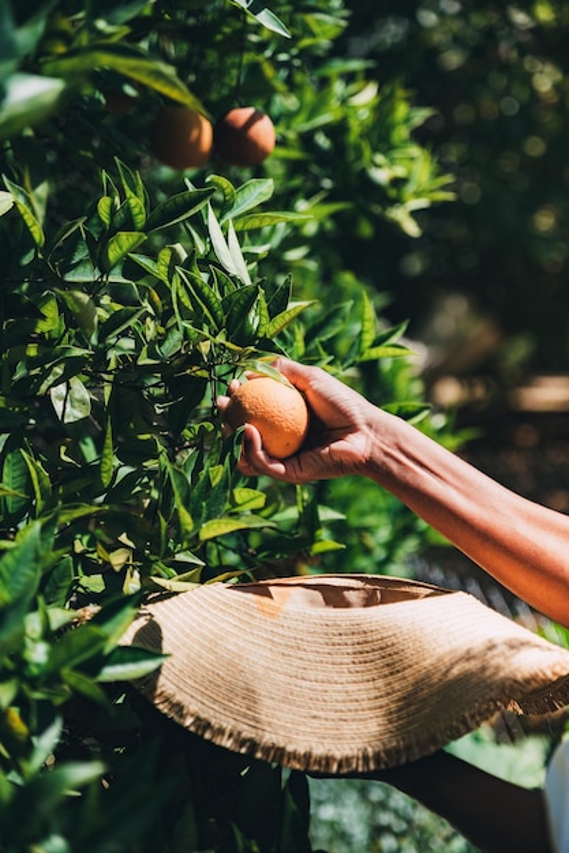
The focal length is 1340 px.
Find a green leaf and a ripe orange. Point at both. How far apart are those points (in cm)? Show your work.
Green leaf: at (124, 67), depth ~ 87.4 cm
Ripe orange: at (270, 414), depth ~ 115.4 cm
Gap in the image plane ~ 24.2 cm
Depth gap = 115.4 - 87.4 = 28.0 cm
Straight-line distance = sqrt(gap in the image plane**2 + depth gap**2) = sqrt(24.2**2 + 28.0**2) = 37.0 cm
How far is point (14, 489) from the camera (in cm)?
106.3
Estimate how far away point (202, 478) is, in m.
1.082
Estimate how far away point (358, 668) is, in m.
1.057
